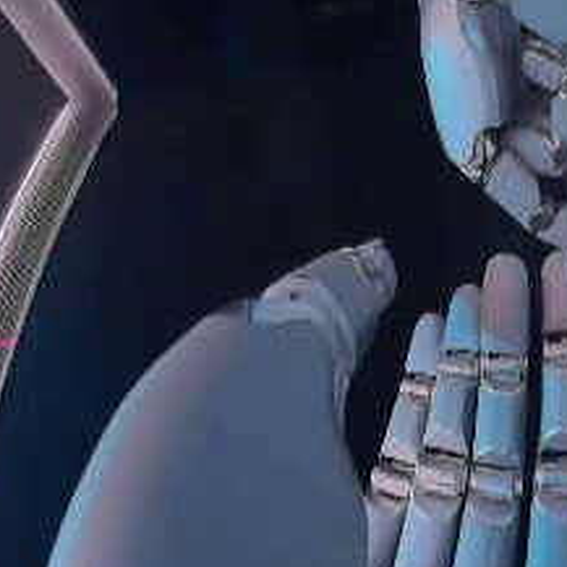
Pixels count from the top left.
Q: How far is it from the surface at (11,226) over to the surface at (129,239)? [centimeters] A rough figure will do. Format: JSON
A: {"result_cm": 66}
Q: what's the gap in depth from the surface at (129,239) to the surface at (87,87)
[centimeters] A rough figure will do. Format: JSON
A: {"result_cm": 54}
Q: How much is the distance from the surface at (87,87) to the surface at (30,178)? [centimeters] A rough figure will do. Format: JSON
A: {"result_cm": 57}
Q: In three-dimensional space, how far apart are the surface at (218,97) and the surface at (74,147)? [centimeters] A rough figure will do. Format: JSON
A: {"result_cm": 83}
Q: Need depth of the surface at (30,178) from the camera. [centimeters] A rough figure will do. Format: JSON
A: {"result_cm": 142}
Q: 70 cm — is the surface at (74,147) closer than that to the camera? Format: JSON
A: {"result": false}
